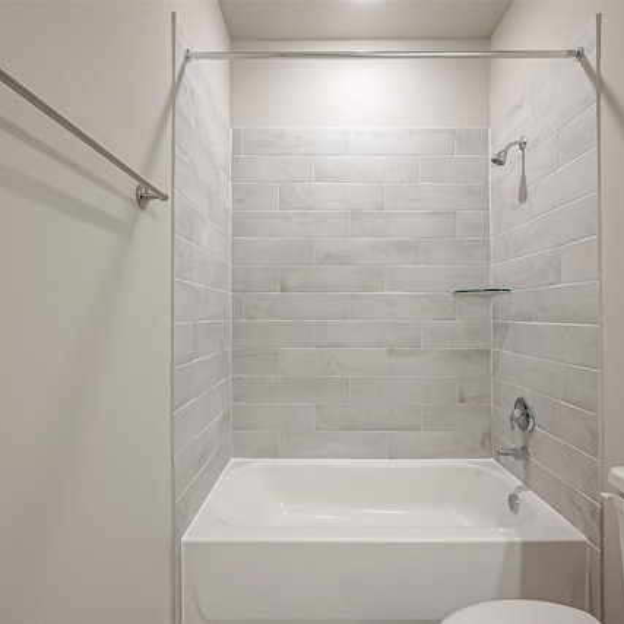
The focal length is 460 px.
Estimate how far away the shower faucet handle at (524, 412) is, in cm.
186.1
